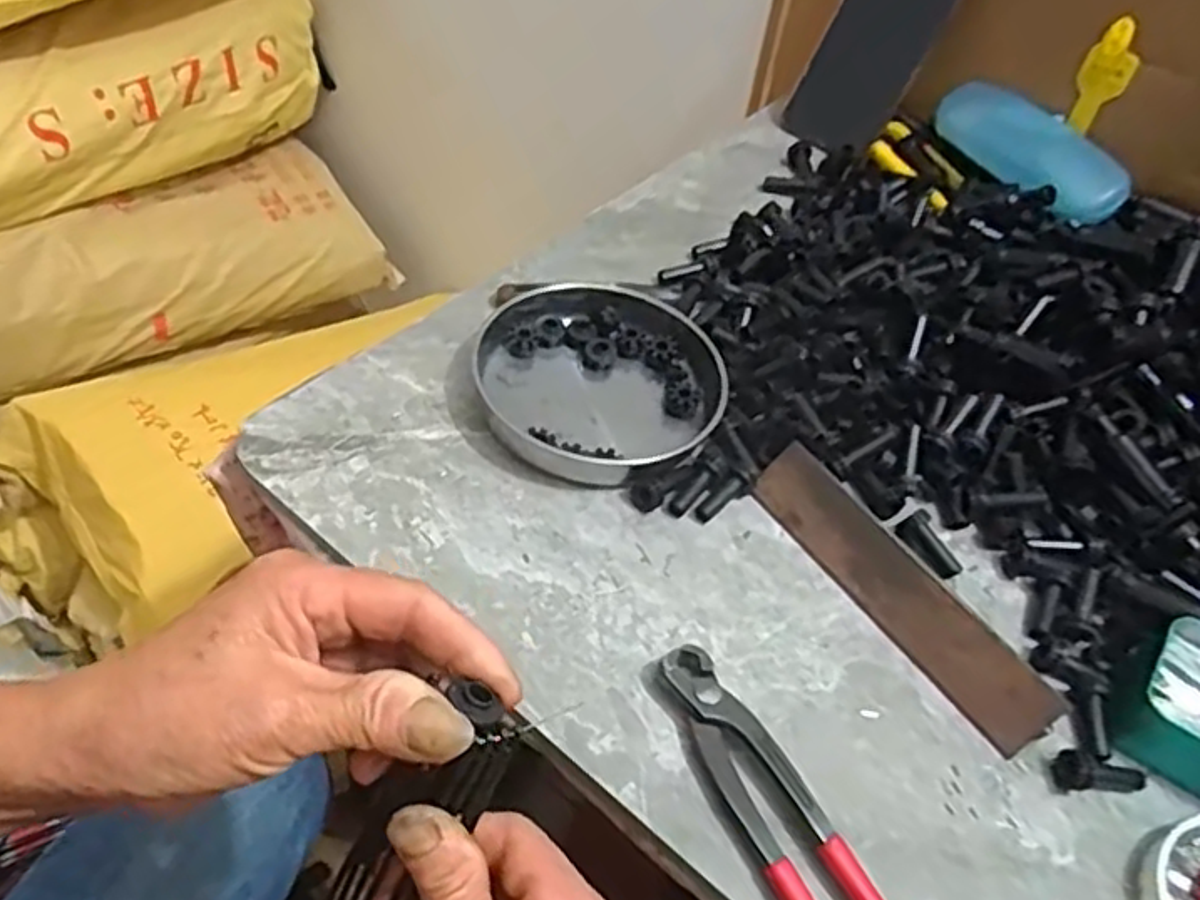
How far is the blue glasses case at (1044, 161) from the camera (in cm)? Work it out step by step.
Opposite edges: (943, 97), (1123, 205)
Physical span ≈ 15.2 cm
Span in the image = √((1123 - 943)² + (205 - 97)²) = 210 px
Focal length ≈ 940 px
Distance from the camera = focal length · physical span / span in the image = 940 · 15.2 / 210 = 68.0 cm
